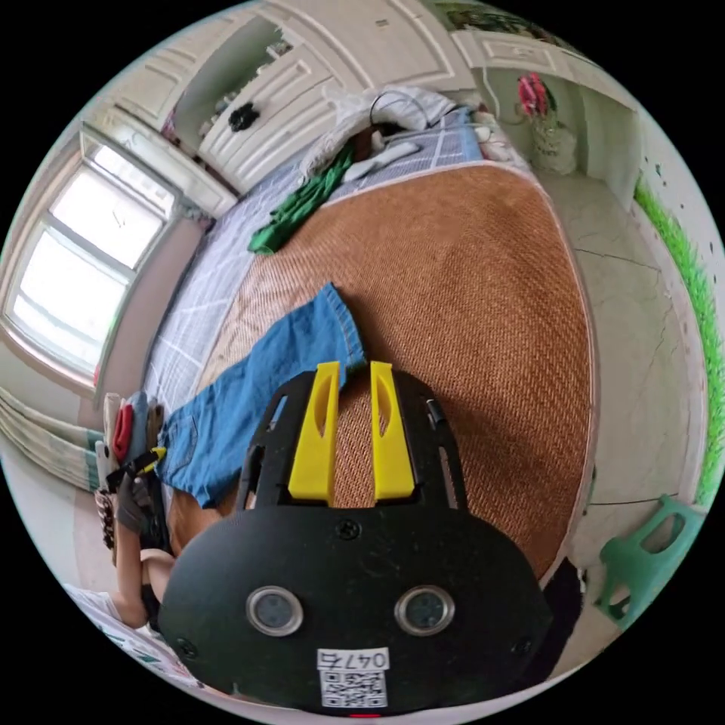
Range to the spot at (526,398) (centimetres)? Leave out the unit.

16.2

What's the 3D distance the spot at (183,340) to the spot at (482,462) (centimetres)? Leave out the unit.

123.4

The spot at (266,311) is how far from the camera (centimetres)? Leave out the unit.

43.9

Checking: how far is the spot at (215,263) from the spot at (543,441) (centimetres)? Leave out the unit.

147.7

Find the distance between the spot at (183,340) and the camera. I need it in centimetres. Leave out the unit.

83.4

